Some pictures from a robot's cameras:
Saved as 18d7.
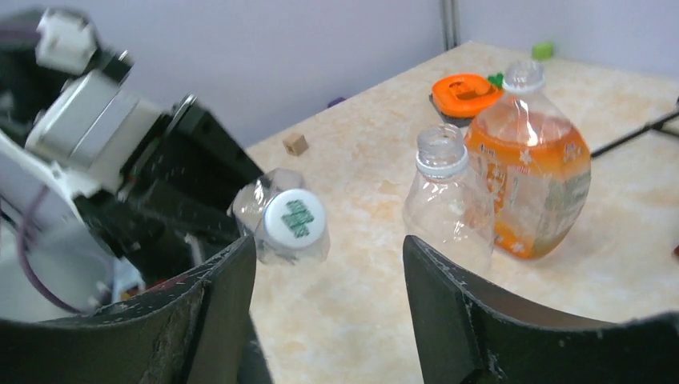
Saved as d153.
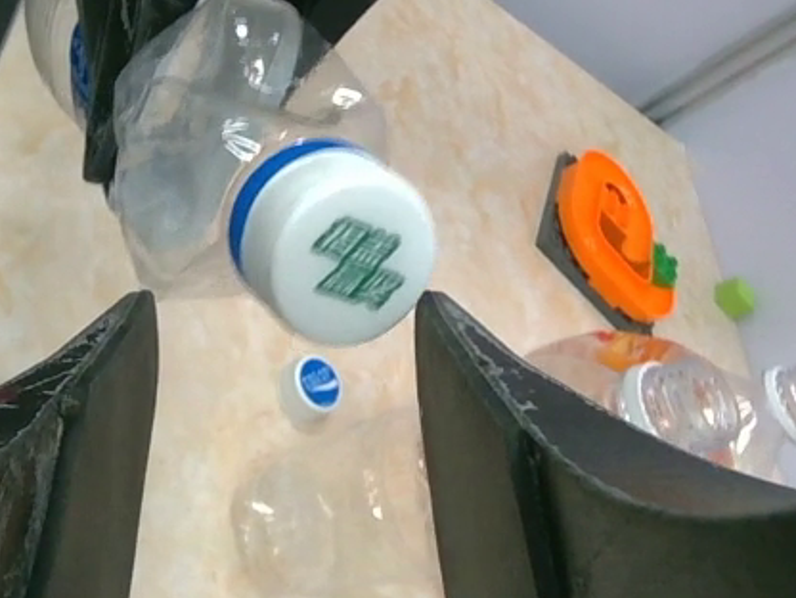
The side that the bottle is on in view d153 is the left.
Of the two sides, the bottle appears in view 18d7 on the right.
